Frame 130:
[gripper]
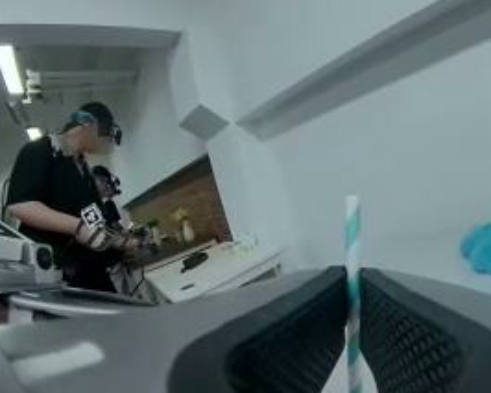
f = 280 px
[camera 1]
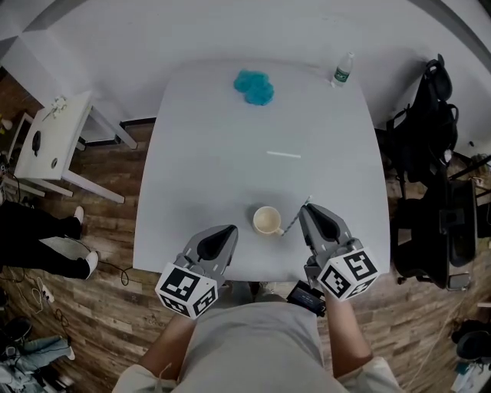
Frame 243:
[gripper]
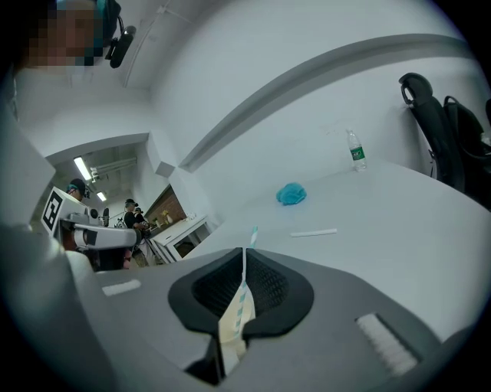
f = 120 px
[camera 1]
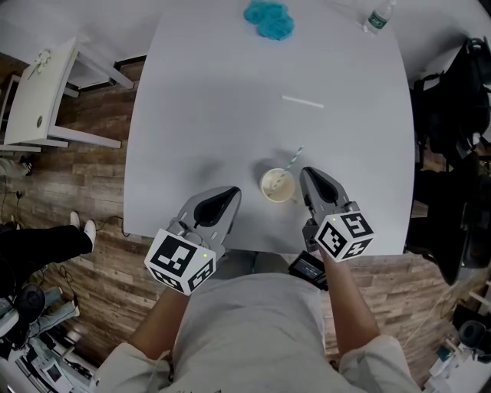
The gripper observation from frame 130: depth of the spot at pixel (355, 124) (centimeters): 111
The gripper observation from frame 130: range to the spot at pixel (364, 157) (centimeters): 112
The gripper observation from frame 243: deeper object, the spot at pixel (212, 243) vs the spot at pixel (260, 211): spot at pixel (260, 211)
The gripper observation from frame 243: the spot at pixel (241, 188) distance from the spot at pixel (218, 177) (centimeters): 32
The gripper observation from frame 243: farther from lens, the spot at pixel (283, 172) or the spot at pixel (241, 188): spot at pixel (241, 188)
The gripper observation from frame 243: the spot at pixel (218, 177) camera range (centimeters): 131
